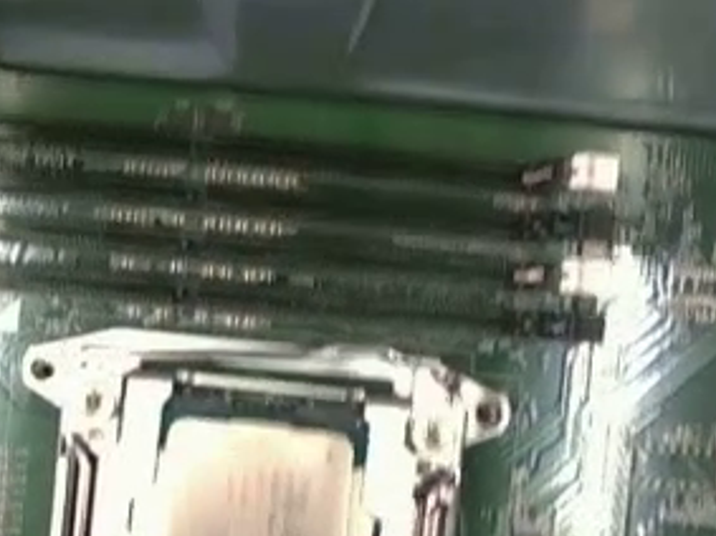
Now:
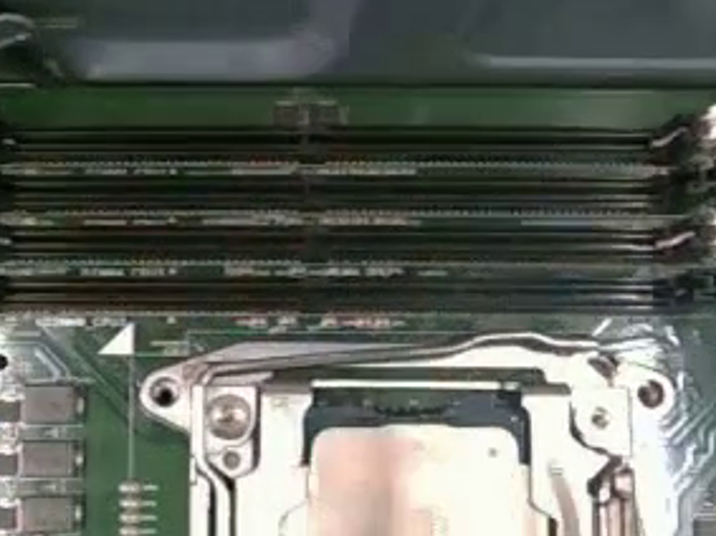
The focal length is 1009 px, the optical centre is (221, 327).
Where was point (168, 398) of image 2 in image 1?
[46, 373]
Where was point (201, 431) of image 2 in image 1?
[71, 408]
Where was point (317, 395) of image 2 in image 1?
[179, 387]
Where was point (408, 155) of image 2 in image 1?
[291, 168]
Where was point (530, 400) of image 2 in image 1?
[372, 410]
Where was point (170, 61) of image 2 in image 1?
[75, 55]
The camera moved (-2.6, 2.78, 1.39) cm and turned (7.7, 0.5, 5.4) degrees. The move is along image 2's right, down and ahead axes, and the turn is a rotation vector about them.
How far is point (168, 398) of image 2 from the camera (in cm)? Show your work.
In image 1: (46, 373)
Lens distortion: small
Without the rotation = (46, 373) rotated by (-7.7, -0.5, -5.4) degrees = (46, 528)
Disparity in y = 528 - 398 = 130 px
Pixels from centre = 528 - 327 = 201 px
Depth = (focal length * move down - pixels from centre * move ahead) / disparity = (1009 * 2.78 - 201 * 1.39) / 130 = (2805.02 - 279.39) / 130 = 2525.63 / 130 = 19.4 cm
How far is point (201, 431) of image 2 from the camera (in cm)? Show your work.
In image 1: (71, 408)
Lens distortion: small
Without the rotation = (71, 408) rotated by (-7.7, -0.5, -5.4) degrees = (74, 561)
Disparity in y = 561 - 431 = 130 px
Pixels from centre = 561 - 327 = 234 px
Depth = (focal length * move down - pixels from centre * move ahead) / disparity = (1009 * 2.78 - 234 * 1.39) / 130 = (2805.02 - 325.26) / 130 = 2479.76 / 130 = 19.1 cm
